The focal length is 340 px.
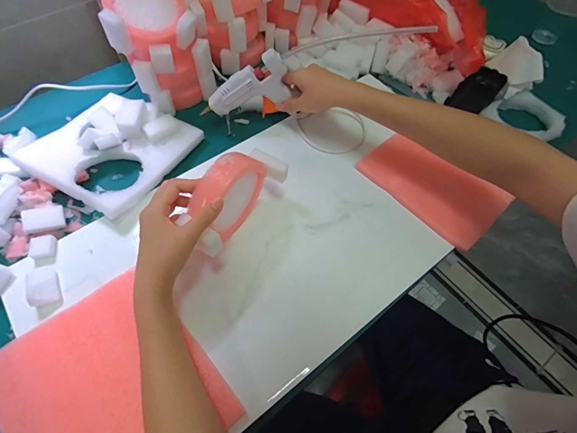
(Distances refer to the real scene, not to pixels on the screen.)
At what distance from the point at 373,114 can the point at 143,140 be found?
31.8 centimetres

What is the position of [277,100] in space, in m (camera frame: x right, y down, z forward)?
(-0.015, -0.164, 0.479)

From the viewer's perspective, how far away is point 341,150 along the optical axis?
48.8 centimetres

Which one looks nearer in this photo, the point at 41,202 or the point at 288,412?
the point at 41,202

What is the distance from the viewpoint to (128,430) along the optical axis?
0.302 meters

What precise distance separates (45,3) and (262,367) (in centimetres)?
68.0

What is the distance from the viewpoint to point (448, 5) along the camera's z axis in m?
0.507

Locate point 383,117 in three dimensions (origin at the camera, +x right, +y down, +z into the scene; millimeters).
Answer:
(111, -115, 393)

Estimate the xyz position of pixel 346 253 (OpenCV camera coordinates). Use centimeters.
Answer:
(7.1, 4.5, 41.6)

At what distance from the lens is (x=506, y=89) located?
52.5 centimetres

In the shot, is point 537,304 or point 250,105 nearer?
point 250,105

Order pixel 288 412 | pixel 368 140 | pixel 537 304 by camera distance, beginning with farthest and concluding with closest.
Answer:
pixel 537 304 > pixel 288 412 > pixel 368 140

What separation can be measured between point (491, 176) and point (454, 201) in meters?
0.071

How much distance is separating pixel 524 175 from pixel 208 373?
365mm

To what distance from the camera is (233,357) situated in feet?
1.138

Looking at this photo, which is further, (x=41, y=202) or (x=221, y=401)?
(x=41, y=202)

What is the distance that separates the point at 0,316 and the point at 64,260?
8.1 centimetres

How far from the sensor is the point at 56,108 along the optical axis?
52.1 cm

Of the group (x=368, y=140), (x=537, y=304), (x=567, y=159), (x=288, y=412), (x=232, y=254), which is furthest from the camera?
(x=537, y=304)

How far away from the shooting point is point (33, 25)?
0.582 meters

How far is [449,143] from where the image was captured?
0.363 metres

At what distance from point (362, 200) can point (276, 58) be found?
0.701 feet

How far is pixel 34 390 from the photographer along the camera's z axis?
317 mm
